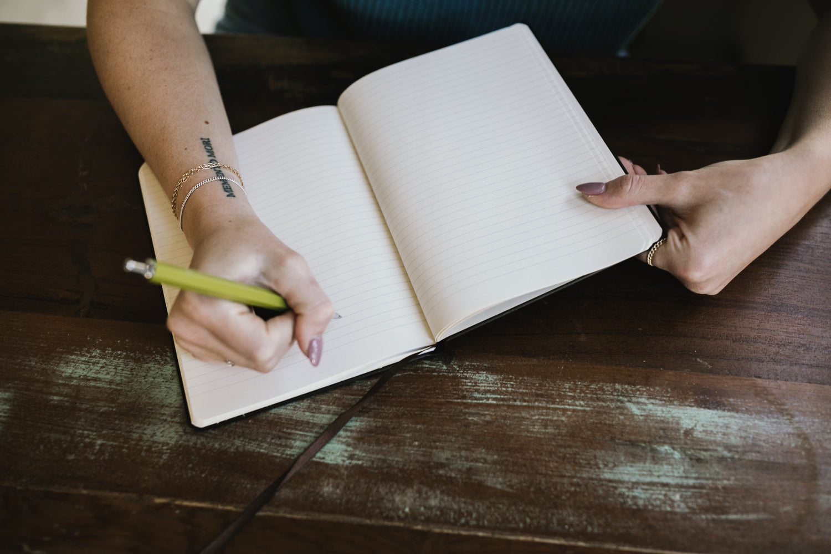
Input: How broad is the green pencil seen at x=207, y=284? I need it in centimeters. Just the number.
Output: 0.8
